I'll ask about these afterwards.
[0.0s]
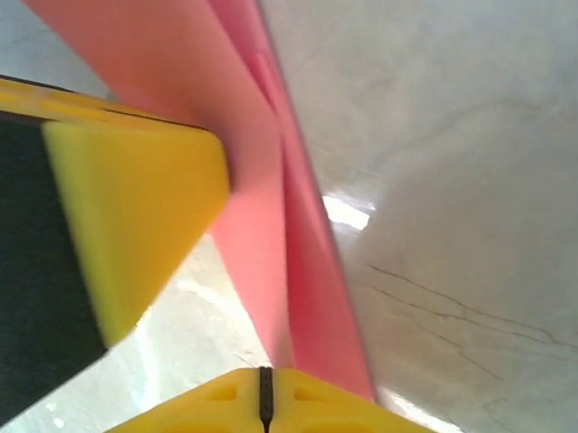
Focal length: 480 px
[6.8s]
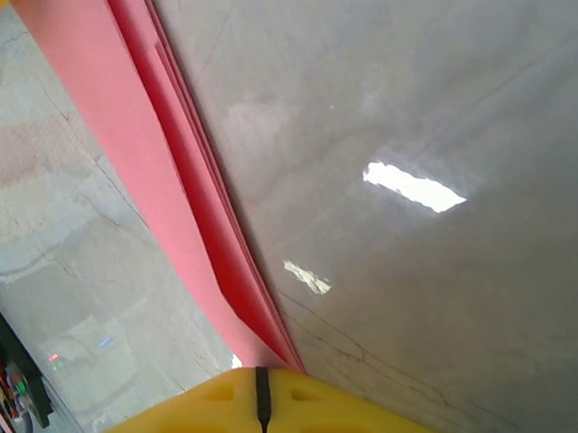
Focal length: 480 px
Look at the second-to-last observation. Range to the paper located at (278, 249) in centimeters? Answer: 9.7
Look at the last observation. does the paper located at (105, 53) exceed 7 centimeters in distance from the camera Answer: Yes.
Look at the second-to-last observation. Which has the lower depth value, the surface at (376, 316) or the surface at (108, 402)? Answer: surface at (376, 316)
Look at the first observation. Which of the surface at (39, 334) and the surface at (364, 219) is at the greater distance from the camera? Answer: surface at (364, 219)
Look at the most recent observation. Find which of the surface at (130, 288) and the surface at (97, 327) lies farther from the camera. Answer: surface at (97, 327)
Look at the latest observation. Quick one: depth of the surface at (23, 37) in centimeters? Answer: 12.0
